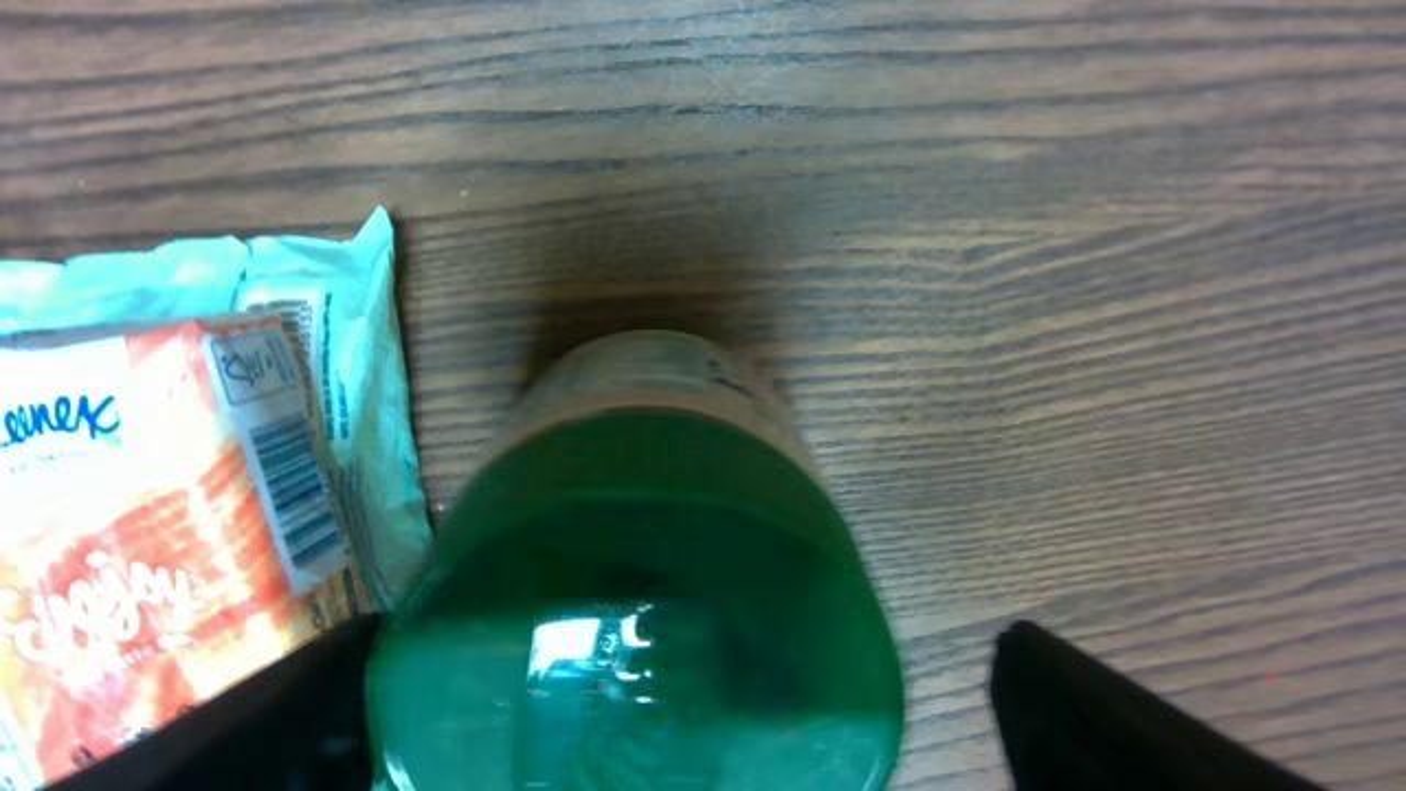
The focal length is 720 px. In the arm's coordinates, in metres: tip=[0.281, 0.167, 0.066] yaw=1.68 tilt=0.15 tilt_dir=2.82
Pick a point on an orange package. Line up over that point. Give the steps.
Orange package: pixel (179, 570)
Spot straight below the gripper: (695, 654)
Error right in the picture ~ -0.081 m
Error up in the picture ~ 0.001 m
Picture right, in the arm's axes = (cos(yaw), sin(yaw)) = (cos(1.68), sin(1.68)) = (-0.109, 0.994)
Picture up, in the arm's axes = (-sin(yaw), cos(yaw)) = (-0.994, -0.109)
Move = error right * picture right + error up * picture up = -0.081 * (-0.109, 0.994) + 0.001 * (-0.994, -0.109) = (0.008, -0.081) m
Target = tip + move = (0.281, 0.167) + (0.008, -0.081) = (0.289, 0.086) m
Distance to move = sqrt(0.008**2 + (-0.081)**2) = 0.081 m
Lined up already (within 0.02 m)? 0.081 >= 0.02, so no
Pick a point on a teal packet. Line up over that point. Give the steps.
Teal packet: pixel (319, 282)
Spot straight below the gripper: (695, 654)
Error right in the picture ~ -0.069 m
Error up in the picture ~ 0.042 m
Picture right, in the arm's axes = (cos(yaw), sin(yaw)) = (cos(1.68), sin(1.68)) = (-0.109, 0.994)
Picture up, in the arm's axes = (-sin(yaw), cos(yaw)) = (-0.994, -0.109)
Move = error right * picture right + error up * picture up = -0.069 * (-0.109, 0.994) + 0.042 * (-0.994, -0.109) = (-0.034, -0.073) m
Target = tip + move = (0.281, 0.167) + (-0.034, -0.073) = (0.247, 0.094) m
Distance to move = sqrt((-0.034)**2 + (-0.073)**2) = 0.081 m
Lined up already (within 0.02 m)? 0.081 >= 0.02, so no
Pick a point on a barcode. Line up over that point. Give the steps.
Barcode: pixel (304, 524)
Spot straight below the gripper: (695, 654)
Error right in the picture ~ -0.065 m
Error up in the picture ~ 0.003 m
Picture right, in the arm's axes = (cos(yaw), sin(yaw)) = (cos(1.68), sin(1.68)) = (-0.109, 0.994)
Picture up, in the arm's axes = (-sin(yaw), cos(yaw)) = (-0.994, -0.109)
Move = error right * picture right + error up * picture up = -0.065 * (-0.109, 0.994) + 0.003 * (-0.994, -0.109) = (0.004, -0.065) m
Target = tip + move = (0.281, 0.167) + (0.004, -0.065) = (0.285, 0.102) m
Distance to move = sqrt(0.004**2 + (-0.065)**2) = 0.065 m
Lined up already (within 0.02 m)? 0.065 >= 0.02, so no
